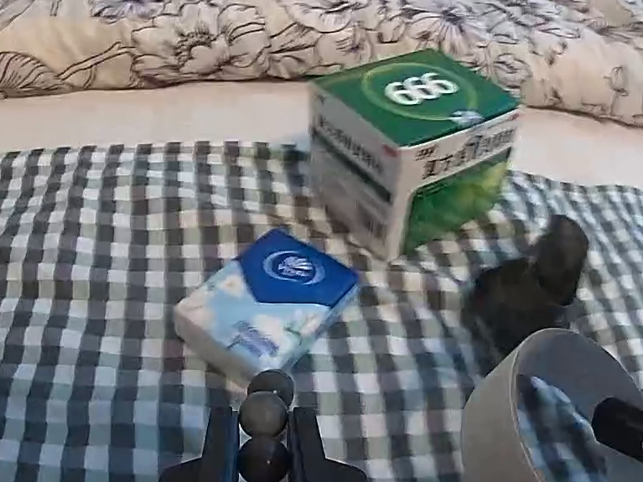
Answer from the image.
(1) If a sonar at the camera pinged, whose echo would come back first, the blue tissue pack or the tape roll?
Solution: The tape roll.
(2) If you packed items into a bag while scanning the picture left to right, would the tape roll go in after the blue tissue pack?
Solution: Yes.
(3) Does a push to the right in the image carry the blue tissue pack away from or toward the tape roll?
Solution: Toward.
